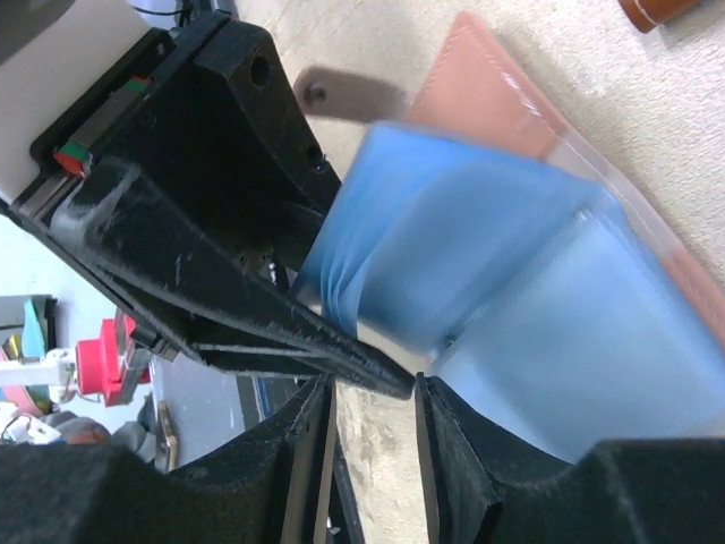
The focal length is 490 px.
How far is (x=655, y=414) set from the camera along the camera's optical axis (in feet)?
0.393

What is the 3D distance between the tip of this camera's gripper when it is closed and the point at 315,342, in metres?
0.024

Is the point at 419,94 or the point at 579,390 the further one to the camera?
the point at 419,94

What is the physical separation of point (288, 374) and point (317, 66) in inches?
7.06

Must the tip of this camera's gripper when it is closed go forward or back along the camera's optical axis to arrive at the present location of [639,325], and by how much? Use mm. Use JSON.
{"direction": "back", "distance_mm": 24}

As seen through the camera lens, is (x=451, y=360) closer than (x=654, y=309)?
No

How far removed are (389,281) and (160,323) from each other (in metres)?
0.072

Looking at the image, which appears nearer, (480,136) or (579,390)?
(579,390)

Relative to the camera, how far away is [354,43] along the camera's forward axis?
243 mm

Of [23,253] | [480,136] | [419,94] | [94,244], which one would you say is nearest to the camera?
[94,244]

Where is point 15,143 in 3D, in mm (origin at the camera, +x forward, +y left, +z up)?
(118, 81, 30)

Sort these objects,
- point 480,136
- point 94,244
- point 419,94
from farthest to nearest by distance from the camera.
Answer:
point 419,94 → point 480,136 → point 94,244

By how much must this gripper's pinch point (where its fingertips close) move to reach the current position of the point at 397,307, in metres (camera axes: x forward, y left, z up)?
(0.006, -0.007, 0.027)

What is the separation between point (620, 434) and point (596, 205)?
61mm

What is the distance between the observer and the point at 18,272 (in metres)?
2.715

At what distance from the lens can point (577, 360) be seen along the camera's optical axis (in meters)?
0.136

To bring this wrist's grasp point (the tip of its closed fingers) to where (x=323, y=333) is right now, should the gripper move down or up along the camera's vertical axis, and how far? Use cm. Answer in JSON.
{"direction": "up", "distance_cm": 1.9}

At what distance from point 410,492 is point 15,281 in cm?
311.7

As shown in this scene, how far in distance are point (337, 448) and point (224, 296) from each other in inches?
6.93

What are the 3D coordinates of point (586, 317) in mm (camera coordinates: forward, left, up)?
(133, -62, -13)

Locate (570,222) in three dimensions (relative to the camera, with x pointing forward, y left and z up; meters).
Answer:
(0.133, -0.057, 0.014)

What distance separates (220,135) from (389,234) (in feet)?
0.203

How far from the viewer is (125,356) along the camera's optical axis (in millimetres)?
898

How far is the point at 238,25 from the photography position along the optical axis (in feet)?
0.455

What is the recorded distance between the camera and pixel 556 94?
145 millimetres

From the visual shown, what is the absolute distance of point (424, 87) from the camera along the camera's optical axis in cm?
18.7

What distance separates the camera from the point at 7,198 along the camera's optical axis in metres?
0.120
